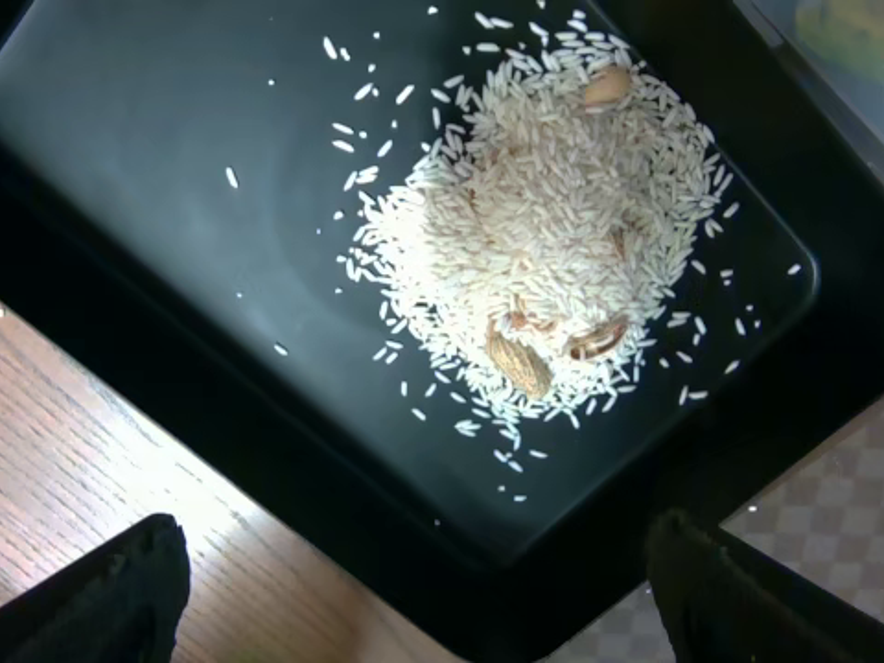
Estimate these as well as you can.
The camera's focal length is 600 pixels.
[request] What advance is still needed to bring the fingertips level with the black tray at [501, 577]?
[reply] 9.6 cm
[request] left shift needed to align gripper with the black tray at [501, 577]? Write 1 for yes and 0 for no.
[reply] 0
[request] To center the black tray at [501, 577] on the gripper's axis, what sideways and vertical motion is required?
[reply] 3.5 cm to the right, then 11.6 cm down
